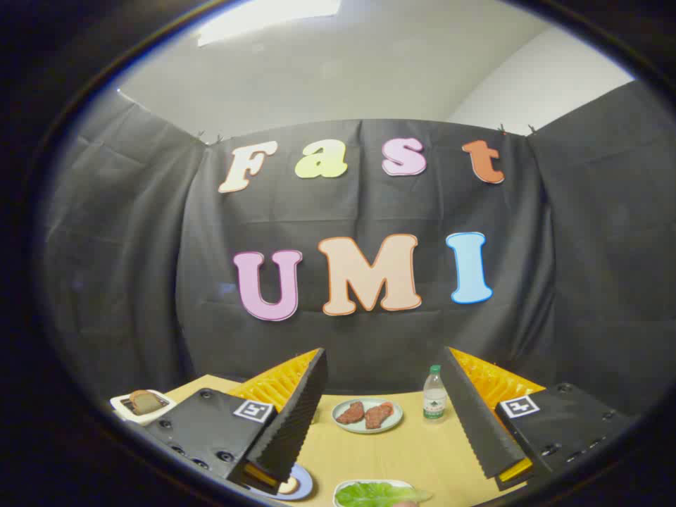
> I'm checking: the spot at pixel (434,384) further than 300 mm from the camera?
yes
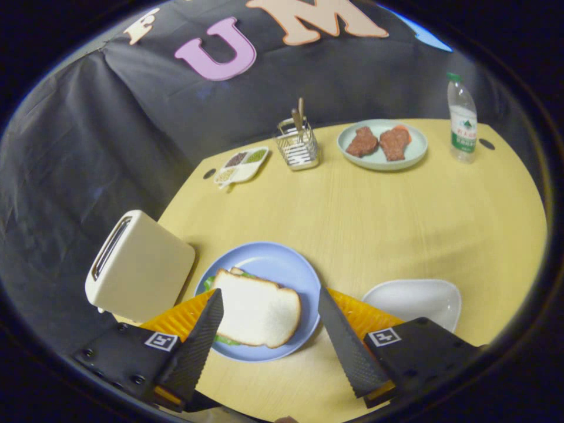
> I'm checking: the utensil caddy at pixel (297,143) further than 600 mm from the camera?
no
